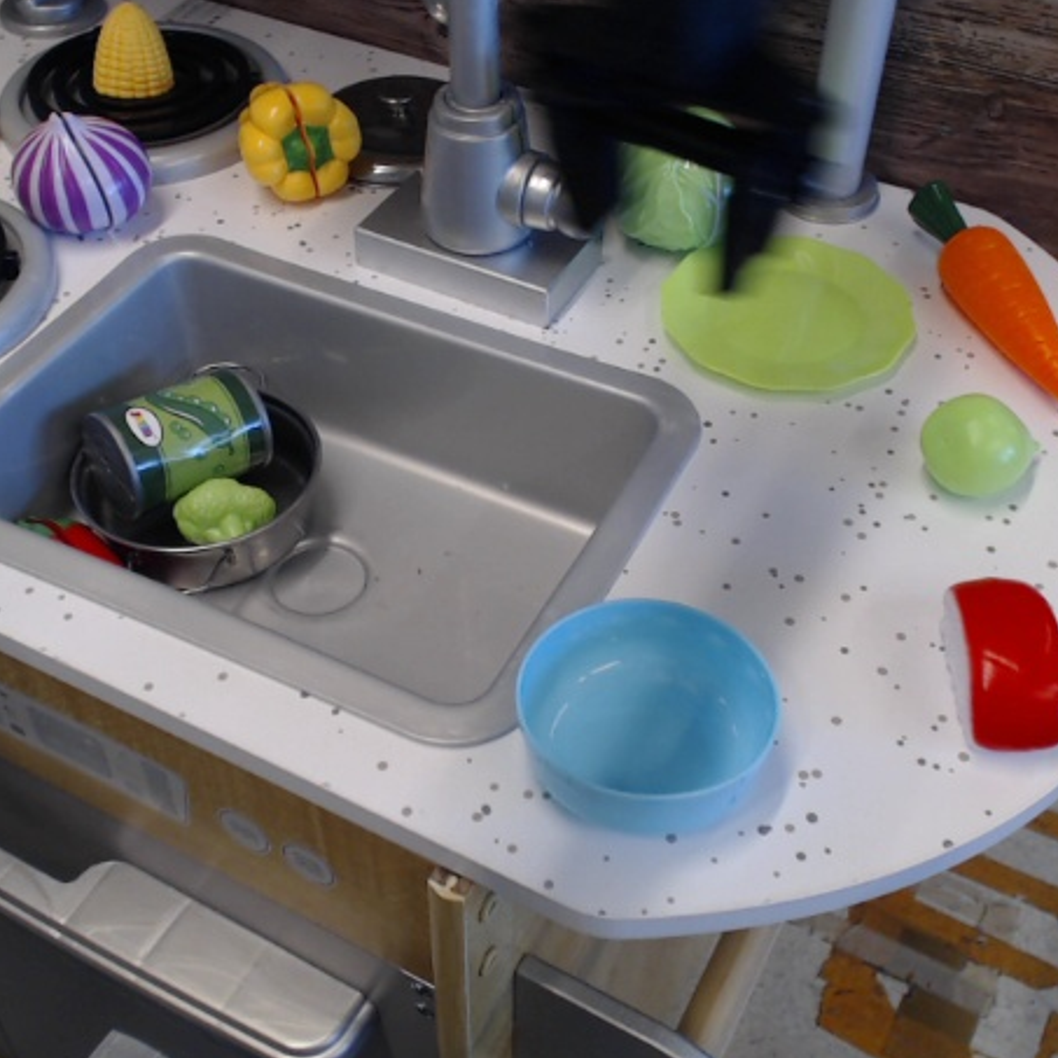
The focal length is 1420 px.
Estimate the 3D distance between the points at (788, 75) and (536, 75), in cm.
7.8
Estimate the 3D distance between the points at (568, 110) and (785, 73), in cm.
6.7
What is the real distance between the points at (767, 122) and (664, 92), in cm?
3.0
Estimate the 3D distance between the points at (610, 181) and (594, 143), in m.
0.021
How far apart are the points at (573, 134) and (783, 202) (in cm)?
6.7
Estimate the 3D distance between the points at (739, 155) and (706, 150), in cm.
1.6
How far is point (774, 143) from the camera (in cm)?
39.0
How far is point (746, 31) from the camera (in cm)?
40.4
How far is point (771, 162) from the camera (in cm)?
39.0
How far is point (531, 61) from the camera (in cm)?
42.9
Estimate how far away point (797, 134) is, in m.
0.386
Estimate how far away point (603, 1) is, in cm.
38.5
